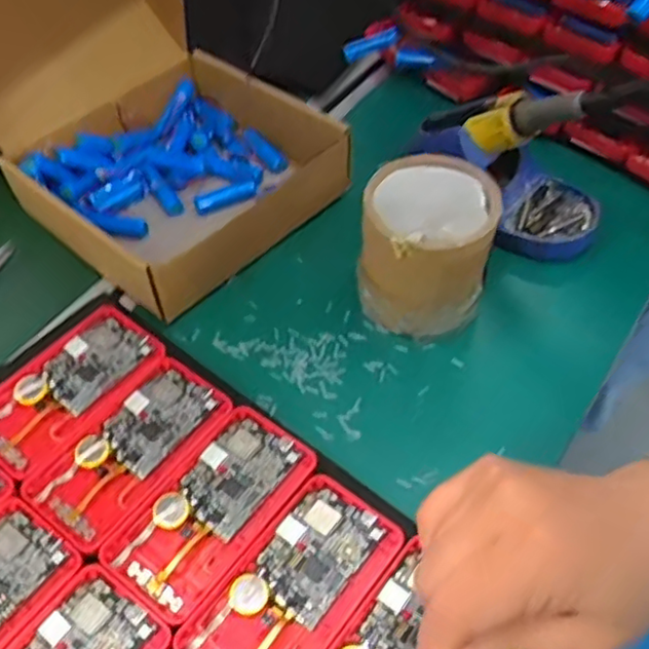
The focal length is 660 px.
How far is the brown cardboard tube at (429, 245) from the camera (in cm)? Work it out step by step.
Endpoints: (428, 153), (428, 338)
True size ≈ 12.3 cm
Apparent size = 338 - 153 = 185 px
Depth = focal length · true size / apparent size = 660 · 12.3 / 185 = 43.9 cm
